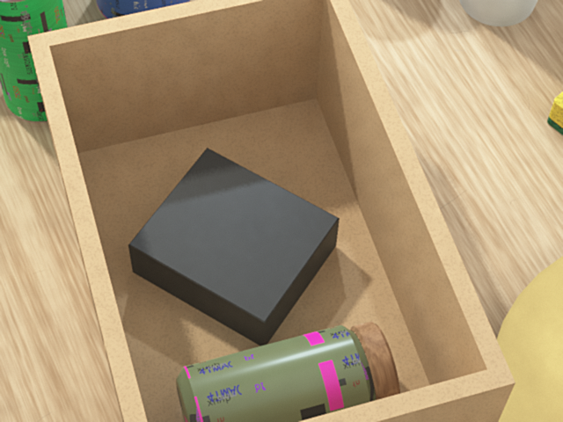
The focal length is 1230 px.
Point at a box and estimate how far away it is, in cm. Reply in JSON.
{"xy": [234, 246], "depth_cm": 77.5}
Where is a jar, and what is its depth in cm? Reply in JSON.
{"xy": [291, 378], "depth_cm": 70.2}
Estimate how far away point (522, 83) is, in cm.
89.9
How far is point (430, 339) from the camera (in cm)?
74.0
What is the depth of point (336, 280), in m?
0.805
